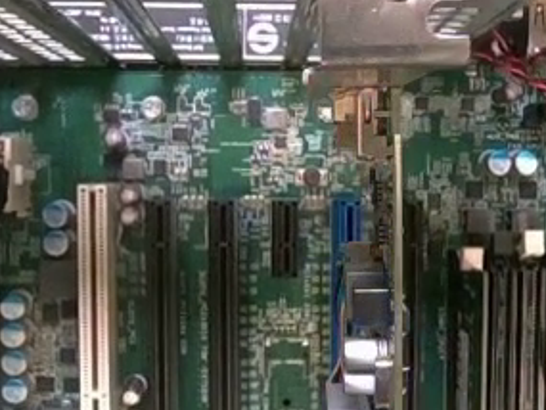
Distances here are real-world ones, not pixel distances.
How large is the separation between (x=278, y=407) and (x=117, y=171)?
9.6cm

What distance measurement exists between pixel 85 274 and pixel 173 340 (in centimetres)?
3.7

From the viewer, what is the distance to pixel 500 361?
25.4cm

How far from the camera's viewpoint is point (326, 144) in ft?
0.829

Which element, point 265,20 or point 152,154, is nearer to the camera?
point 265,20

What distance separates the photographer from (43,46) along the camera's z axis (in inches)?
8.32

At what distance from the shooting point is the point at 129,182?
0.827 feet

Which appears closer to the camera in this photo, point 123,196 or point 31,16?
point 31,16

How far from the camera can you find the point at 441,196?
25.5cm

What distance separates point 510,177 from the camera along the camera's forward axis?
0.835ft

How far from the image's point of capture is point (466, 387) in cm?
25.5

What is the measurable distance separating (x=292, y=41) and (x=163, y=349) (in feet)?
0.354

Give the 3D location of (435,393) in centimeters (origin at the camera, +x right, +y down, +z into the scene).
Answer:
(5.6, 6.5, 25.6)

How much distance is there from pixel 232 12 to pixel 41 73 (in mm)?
105

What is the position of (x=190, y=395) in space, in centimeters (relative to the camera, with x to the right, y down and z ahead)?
(-2.8, 6.4, 25.4)

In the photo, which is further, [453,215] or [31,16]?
[453,215]

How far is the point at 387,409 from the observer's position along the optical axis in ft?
0.461
